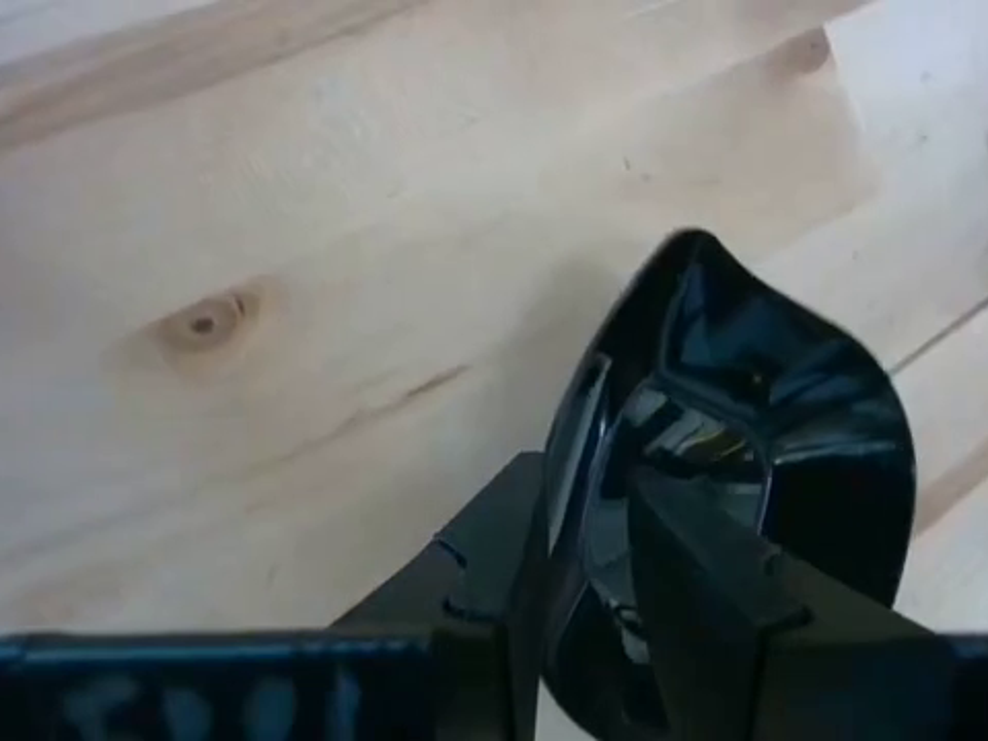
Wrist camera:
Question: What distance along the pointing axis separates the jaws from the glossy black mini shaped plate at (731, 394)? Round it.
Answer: 2 centimetres

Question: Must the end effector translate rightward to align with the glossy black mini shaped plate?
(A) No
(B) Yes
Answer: B

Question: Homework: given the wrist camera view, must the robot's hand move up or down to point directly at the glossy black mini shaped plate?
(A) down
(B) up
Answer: B

